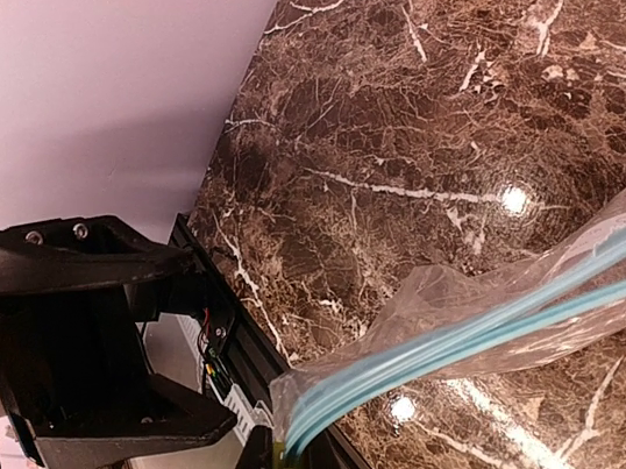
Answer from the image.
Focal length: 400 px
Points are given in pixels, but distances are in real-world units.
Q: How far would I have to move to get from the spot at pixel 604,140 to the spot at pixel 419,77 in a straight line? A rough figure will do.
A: 175 mm.
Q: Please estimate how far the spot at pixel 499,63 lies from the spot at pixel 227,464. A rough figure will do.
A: 514 mm.
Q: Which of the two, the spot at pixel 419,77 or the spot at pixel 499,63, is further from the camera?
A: The spot at pixel 419,77.
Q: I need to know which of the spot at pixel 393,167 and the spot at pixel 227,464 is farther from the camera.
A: The spot at pixel 227,464.
